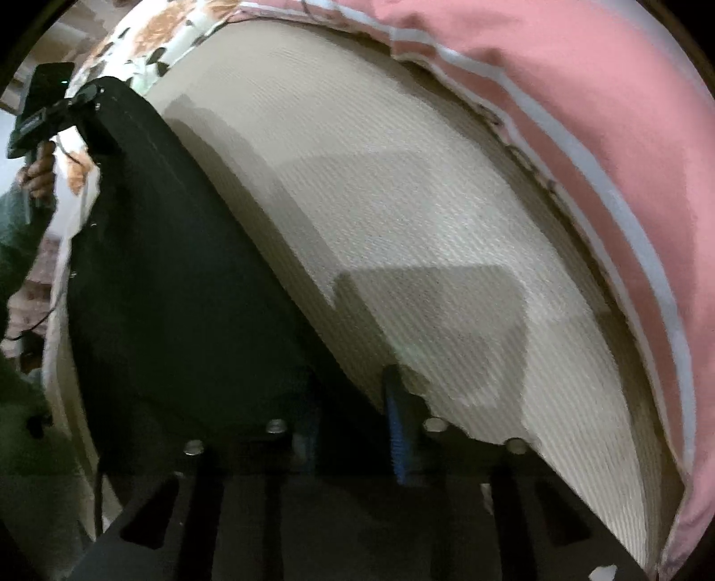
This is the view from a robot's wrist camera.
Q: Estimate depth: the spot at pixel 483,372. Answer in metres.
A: 0.113 m
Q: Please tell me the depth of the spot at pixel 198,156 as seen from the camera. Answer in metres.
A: 0.174 m
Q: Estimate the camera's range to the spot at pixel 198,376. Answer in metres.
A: 0.142 m
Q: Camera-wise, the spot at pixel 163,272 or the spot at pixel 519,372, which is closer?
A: the spot at pixel 519,372
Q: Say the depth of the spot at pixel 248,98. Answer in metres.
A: 0.168 m
